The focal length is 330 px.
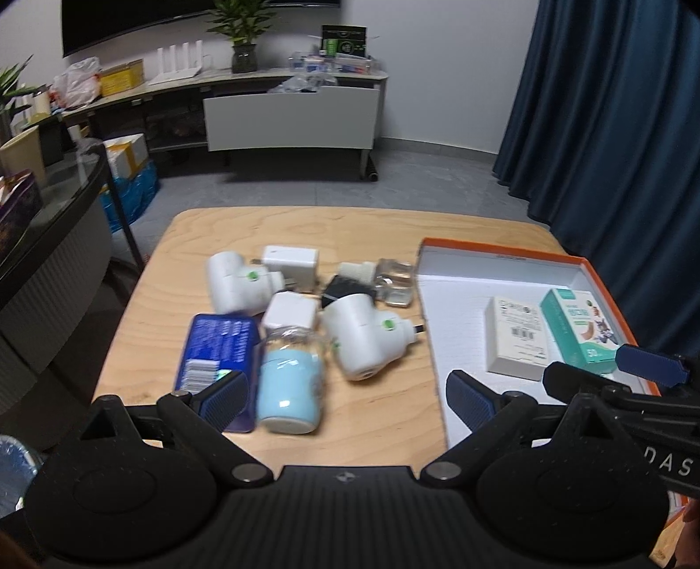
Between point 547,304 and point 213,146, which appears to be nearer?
point 547,304

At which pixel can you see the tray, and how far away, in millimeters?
[504, 251], 292 millimeters

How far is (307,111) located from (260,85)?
186 millimetres

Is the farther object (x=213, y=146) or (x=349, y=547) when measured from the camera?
(x=213, y=146)

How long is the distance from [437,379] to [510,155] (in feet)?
4.07

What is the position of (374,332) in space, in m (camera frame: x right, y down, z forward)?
(0.016, 0.032, 0.218)

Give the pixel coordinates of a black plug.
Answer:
(345, 291)

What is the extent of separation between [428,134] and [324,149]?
448 millimetres

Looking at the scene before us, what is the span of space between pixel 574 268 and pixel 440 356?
20.3cm

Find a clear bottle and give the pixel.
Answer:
(391, 282)

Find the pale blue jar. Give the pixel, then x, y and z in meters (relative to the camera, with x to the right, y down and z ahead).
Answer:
[290,386], at (-0.035, 0.059, 0.186)

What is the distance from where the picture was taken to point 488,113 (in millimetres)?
1197

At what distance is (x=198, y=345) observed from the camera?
0.20m

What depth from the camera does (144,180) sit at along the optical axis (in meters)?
0.88

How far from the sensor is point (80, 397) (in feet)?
1.33

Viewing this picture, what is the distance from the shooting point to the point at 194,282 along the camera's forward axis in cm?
28.1

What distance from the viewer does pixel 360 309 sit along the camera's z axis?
224 mm

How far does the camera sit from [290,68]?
0.90 metres

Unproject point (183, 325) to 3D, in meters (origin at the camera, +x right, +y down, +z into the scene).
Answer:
(-0.137, 0.032, 0.245)

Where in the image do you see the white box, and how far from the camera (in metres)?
[517,335], 0.240 metres

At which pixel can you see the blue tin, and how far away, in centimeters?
(217, 346), 20.7 centimeters

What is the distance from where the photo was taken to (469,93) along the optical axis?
1135 millimetres

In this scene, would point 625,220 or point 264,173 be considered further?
point 264,173
